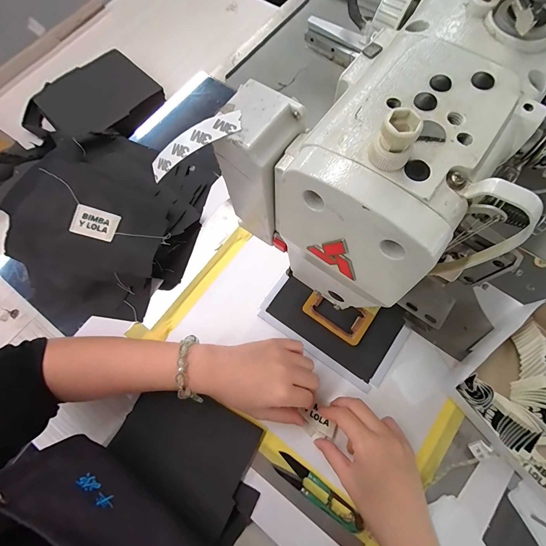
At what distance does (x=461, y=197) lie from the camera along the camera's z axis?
151 mm

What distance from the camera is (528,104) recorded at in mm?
166

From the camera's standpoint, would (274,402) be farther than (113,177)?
No

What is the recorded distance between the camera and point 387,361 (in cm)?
36.6

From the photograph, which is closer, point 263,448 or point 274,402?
point 274,402

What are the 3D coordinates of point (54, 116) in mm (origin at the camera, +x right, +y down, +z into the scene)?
(-391, -280, 540)

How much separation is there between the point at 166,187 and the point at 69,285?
185 millimetres

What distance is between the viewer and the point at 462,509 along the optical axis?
31.7 centimetres

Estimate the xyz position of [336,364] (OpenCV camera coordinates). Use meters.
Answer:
(0.077, 0.111, 0.365)

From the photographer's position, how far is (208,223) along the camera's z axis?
0.43 meters

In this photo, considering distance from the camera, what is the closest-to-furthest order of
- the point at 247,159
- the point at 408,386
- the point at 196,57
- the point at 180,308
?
the point at 247,159 → the point at 408,386 → the point at 180,308 → the point at 196,57

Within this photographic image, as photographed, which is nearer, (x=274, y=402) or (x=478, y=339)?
(x=274, y=402)

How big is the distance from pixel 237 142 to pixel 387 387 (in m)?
0.32

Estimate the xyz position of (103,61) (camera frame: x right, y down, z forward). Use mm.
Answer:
(-298, -371, 529)

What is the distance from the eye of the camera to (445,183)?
14.9 centimetres

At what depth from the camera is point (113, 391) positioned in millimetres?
312

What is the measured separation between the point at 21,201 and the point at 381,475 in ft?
1.58

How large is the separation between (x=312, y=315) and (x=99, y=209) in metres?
0.29

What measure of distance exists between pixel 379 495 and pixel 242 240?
12.57 inches

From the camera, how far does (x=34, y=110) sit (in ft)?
1.69

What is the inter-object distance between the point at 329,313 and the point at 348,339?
0.128 feet

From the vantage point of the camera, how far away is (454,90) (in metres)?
0.17

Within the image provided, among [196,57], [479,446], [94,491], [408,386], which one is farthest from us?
[196,57]
